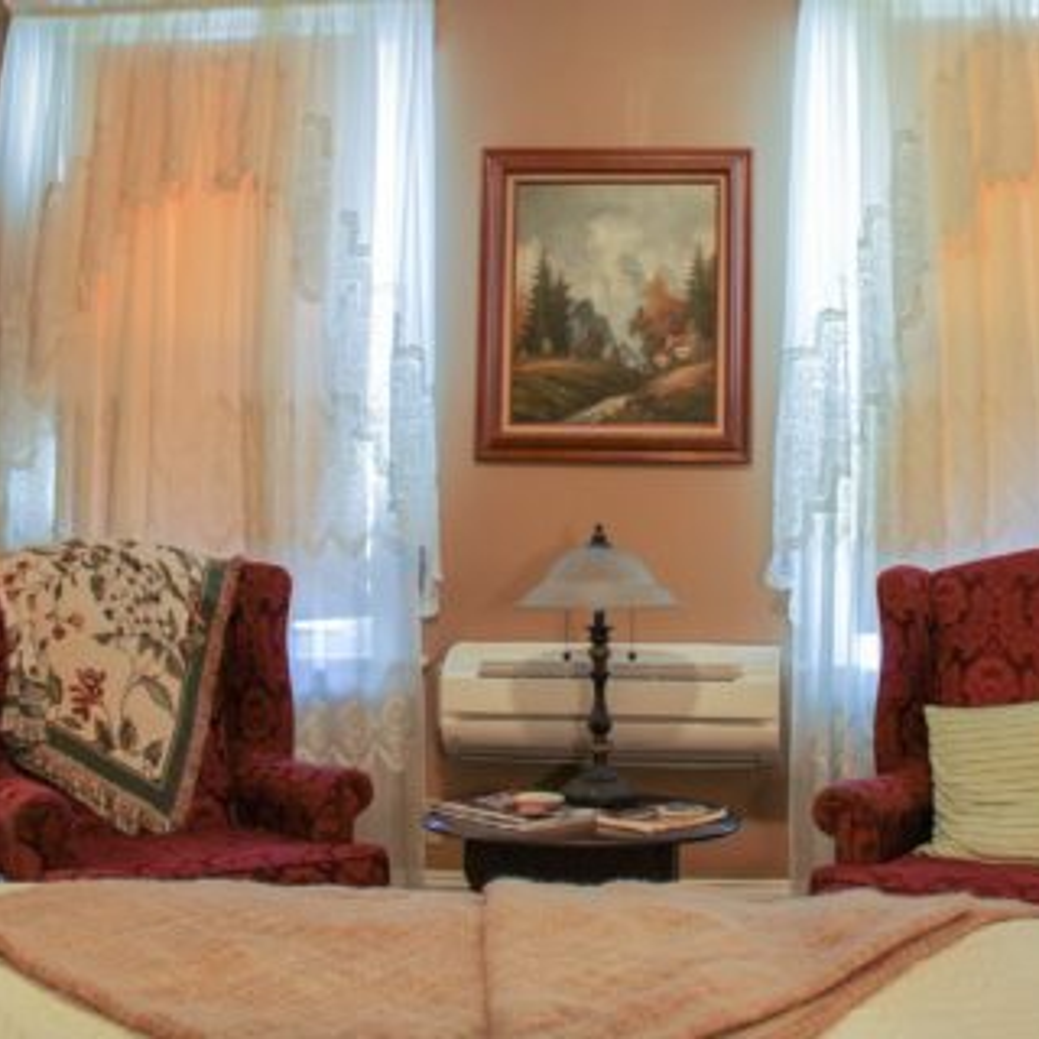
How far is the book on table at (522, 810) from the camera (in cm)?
337.4
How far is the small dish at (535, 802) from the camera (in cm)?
345.9
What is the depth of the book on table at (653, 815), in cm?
339.3
